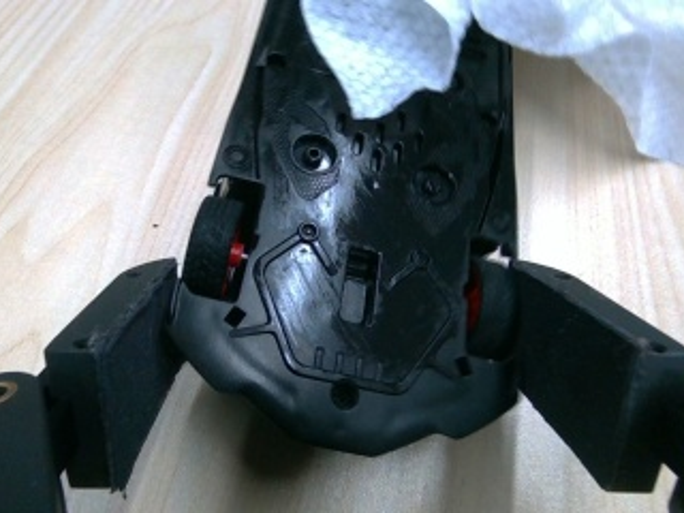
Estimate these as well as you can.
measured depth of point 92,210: 0.131 m
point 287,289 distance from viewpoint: 0.079 m
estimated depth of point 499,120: 0.100 m
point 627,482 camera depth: 0.069 m
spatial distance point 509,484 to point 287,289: 0.067 m
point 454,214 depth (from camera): 0.089 m
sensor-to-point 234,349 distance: 0.075 m
